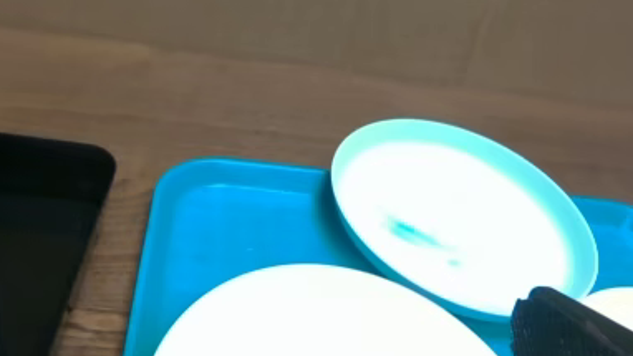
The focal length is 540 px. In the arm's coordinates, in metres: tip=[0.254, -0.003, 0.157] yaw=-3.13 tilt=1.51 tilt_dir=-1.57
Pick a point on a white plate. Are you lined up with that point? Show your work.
White plate: at (312, 341)
Going straight down, the gripper lands: below the picture
Offset right in the picture: about 0.060 m
Offset up in the picture: about 0.128 m
Picture right, in the arm's axes = (cos(yaw), sin(yaw)) = (cos(-3.13), sin(-3.13)) = (-1.000, -0.012)
Picture up, in the arm's axes = (-sin(yaw), cos(yaw)) = (0.012, -1.000)
Move = offset right * picture right + offset up * picture up = 0.060 * (-1.000, -0.012) + 0.128 * (0.012, -1.000) = (-0.058, -0.129) m
Goal = tip + move = (0.254, -0.003) + (-0.058, -0.129) = (0.196, -0.132) m
Length of the move = sqrt((-0.058)^2 + (-0.129)^2) = 0.141 m
Lined up (within 0.02 m)? 0.141 >= 0.02, so no
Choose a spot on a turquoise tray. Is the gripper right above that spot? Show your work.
Turquoise tray: at (246, 216)
Going straight down, the gripper lands: below the picture
Offset right in the picture: about 0.022 m
Offset up in the picture: about 0.227 m
Picture right, in the arm's axes = (cos(yaw), sin(yaw)) = (cos(-3.13), sin(-3.13)) = (-1.000, -0.012)
Picture up, in the arm's axes = (-sin(yaw), cos(yaw)) = (0.012, -1.000)
Move = offset right * picture right + offset up * picture up = 0.022 * (-1.000, -0.012) + 0.227 * (0.012, -1.000) = (-0.019, -0.227) m
Goal = tip + move = (0.254, -0.003) + (-0.019, -0.227) = (0.235, -0.230) m
Length of the move = sqrt((-0.019)^2 + (-0.227)^2) = 0.228 m
Lined up (within 0.02 m)? 0.228 >= 0.02, so no
